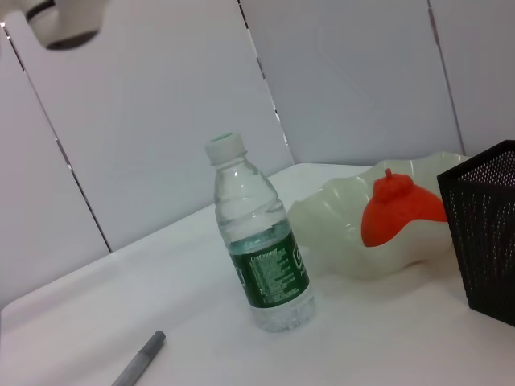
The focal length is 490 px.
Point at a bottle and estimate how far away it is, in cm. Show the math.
Position in the image: (254, 228)
Edges: (219, 137), (294, 327)
Apparent size = sqrt((294 - 219)^2 + (327 - 137)^2) = 204 px
Actual size: about 17.6 cm
Distance = focal length * actual size / apparent size = 490 * 17.6 / 204 = 42.3 cm
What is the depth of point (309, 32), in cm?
80.3
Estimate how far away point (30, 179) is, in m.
0.788
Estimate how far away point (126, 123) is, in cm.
84.5
